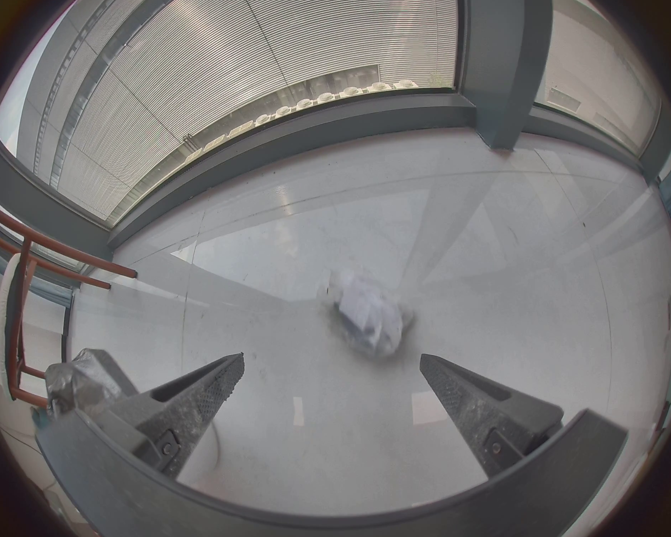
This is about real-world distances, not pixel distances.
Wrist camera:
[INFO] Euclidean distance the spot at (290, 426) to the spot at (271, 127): 544 millimetres
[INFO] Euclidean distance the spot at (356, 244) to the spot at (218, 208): 338 millimetres
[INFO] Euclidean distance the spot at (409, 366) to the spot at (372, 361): 44 millimetres
